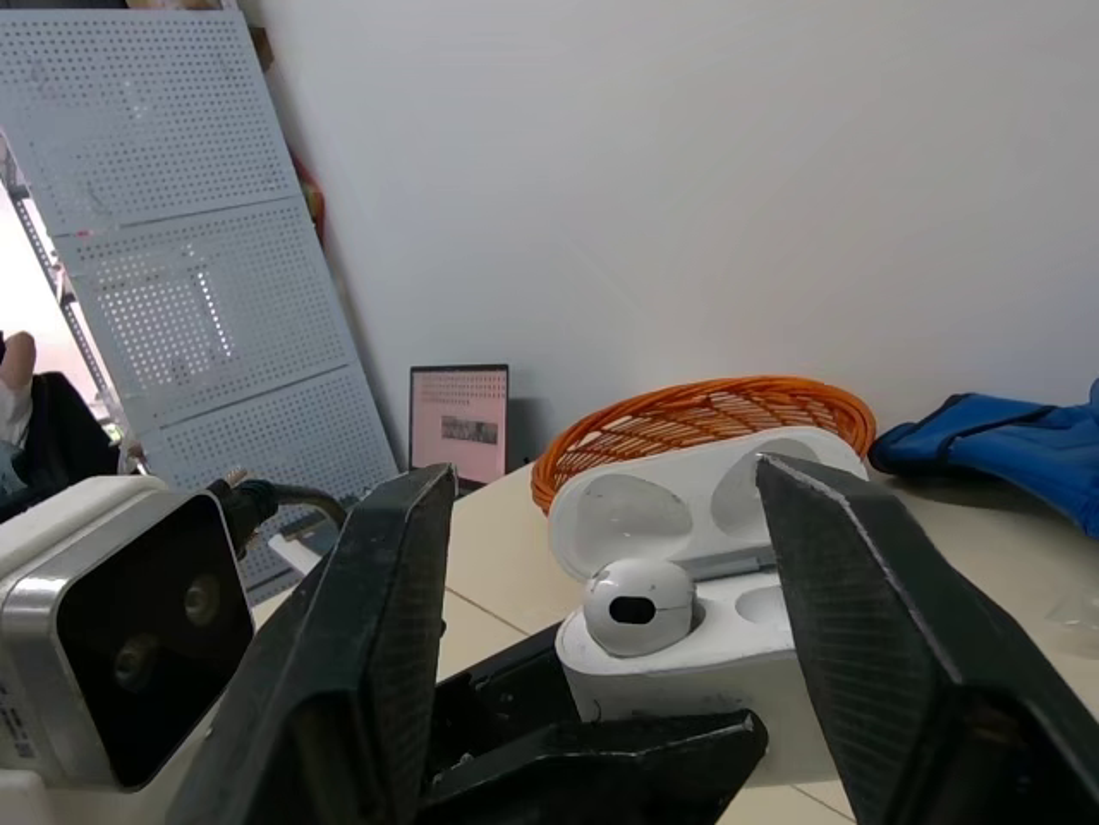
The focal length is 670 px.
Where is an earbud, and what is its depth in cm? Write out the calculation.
Position in the image: (639, 600)
Edge pixels: (584, 608), (692, 608)
Size in the image = 692 - 584 = 108 px
True size ≈ 1.8 cm
Distance = focal length · true size / size in the image = 670 · 1.8 / 108 = 11.2 cm
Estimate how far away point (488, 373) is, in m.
1.06
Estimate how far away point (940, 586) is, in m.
0.07
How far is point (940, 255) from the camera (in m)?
0.55
